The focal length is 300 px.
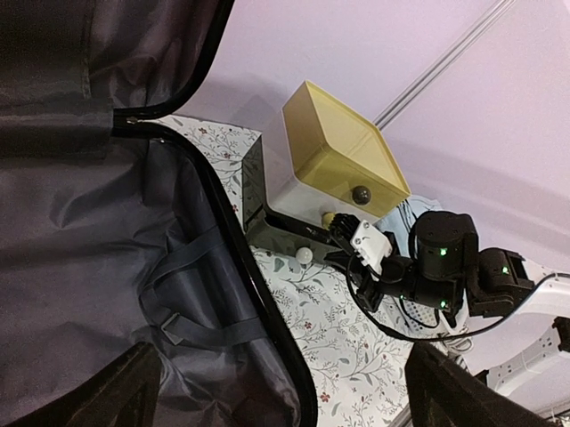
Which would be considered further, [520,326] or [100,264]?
[520,326]

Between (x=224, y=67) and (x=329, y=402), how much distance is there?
0.618 meters

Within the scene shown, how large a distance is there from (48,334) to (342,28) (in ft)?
2.329

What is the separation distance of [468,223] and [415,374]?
10.10 inches

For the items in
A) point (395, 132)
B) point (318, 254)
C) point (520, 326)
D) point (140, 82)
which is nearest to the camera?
point (140, 82)

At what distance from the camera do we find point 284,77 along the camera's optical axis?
0.623 meters

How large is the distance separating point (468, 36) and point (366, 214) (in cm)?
67.0

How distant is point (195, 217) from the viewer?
365mm

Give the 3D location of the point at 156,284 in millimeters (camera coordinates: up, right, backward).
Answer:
(-89, -151, -335)

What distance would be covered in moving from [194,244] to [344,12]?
1.729ft

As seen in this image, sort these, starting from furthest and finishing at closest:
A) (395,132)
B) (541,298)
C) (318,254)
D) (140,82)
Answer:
1. (395,132)
2. (318,254)
3. (140,82)
4. (541,298)

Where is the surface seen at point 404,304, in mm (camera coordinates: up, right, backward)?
(-220, 282, -639)

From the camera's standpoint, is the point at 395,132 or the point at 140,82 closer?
the point at 140,82

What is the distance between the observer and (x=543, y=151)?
0.569m

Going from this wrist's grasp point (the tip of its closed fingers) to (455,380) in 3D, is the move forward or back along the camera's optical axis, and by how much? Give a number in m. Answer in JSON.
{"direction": "back", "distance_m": 0.029}

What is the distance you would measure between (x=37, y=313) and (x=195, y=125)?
468 millimetres

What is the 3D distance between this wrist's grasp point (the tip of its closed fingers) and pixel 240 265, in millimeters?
237

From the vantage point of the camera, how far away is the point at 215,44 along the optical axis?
33.0 cm

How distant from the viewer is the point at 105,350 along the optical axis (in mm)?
260

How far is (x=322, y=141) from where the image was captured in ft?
1.284

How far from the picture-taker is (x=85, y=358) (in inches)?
9.48

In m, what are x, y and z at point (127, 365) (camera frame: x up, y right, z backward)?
(-0.046, -0.046, -0.074)

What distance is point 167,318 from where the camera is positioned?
0.306 meters

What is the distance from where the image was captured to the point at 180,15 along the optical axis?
34.2 centimetres

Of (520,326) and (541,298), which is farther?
(520,326)

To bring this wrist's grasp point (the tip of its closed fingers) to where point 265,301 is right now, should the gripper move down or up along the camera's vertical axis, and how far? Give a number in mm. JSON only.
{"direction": "down", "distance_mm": 45}

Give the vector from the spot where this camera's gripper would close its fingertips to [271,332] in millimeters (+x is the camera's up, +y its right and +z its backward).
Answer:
(-77, -12, -206)
